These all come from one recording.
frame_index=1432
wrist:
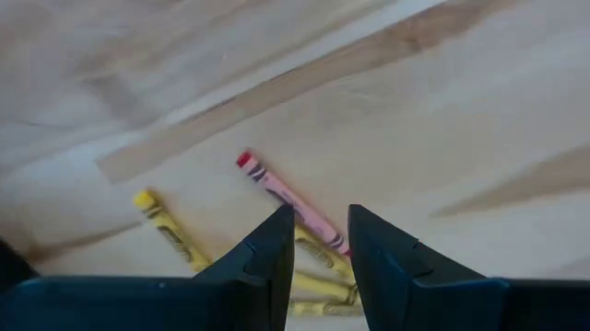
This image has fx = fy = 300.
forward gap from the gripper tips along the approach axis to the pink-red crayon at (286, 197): 52 millimetres
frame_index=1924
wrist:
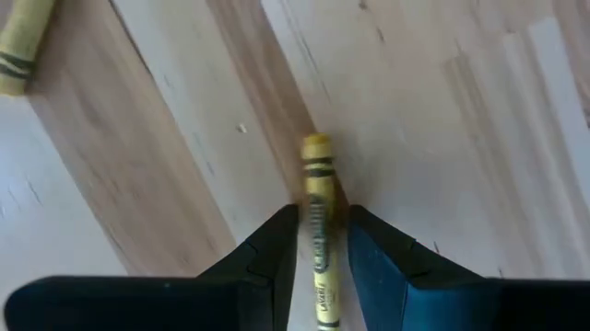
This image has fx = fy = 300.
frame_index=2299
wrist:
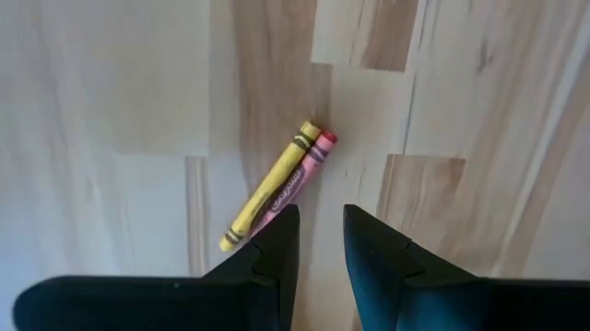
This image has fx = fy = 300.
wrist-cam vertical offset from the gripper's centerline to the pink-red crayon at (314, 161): 10 millimetres up
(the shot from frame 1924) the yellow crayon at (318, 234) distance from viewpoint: 101 millimetres
